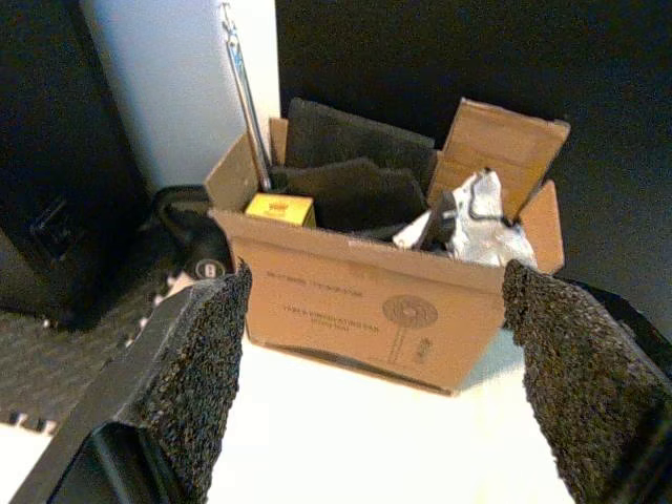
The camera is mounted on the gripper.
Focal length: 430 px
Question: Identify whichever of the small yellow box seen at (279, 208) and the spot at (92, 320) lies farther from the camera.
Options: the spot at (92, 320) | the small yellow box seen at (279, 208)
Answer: the spot at (92, 320)

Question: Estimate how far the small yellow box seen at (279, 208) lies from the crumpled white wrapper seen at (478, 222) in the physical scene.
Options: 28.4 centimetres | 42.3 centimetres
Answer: 28.4 centimetres

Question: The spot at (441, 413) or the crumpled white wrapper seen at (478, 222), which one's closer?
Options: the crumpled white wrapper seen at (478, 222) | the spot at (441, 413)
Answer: the crumpled white wrapper seen at (478, 222)

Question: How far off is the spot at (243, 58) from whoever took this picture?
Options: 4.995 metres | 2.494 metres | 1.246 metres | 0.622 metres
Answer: 0.622 metres

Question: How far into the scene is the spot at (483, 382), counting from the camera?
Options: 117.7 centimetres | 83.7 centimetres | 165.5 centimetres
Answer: 83.7 centimetres

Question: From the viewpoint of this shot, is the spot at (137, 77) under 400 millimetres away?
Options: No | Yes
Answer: No

